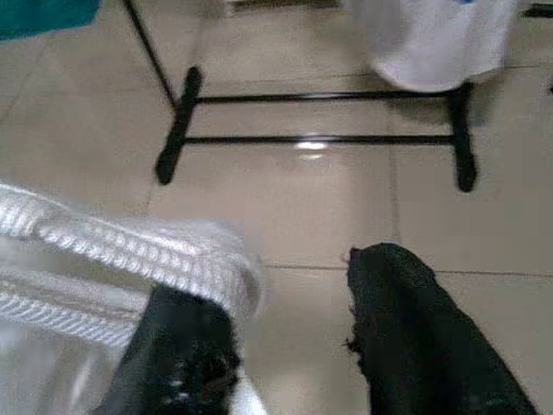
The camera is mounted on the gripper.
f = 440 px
Distance (the point at [188, 167], the point at [343, 99]) (centimetres):
39.0
estimated 3D distance, the point at [383, 122] to the point at [447, 312] (centimetres):
94.8
further back: the point at [383, 122] or the point at [447, 312]:
point at [383, 122]
